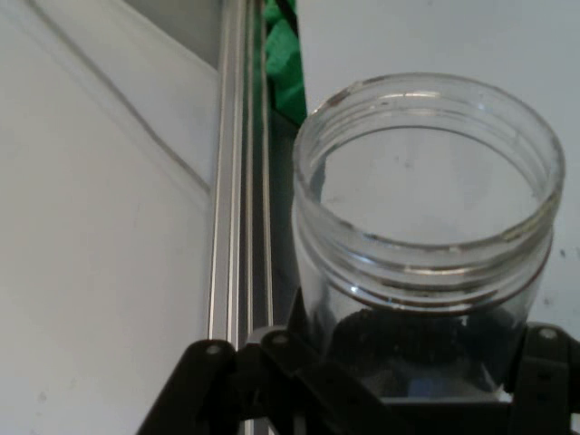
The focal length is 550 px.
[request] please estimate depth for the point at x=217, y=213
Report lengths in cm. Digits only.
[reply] 68.6
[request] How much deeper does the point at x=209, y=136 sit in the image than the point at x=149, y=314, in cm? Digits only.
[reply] 22.6
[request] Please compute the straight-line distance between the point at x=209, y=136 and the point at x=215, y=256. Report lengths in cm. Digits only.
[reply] 24.9
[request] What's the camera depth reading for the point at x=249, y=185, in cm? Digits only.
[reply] 69.3
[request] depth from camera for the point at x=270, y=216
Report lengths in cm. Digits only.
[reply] 69.5
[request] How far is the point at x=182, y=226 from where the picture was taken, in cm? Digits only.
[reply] 69.6
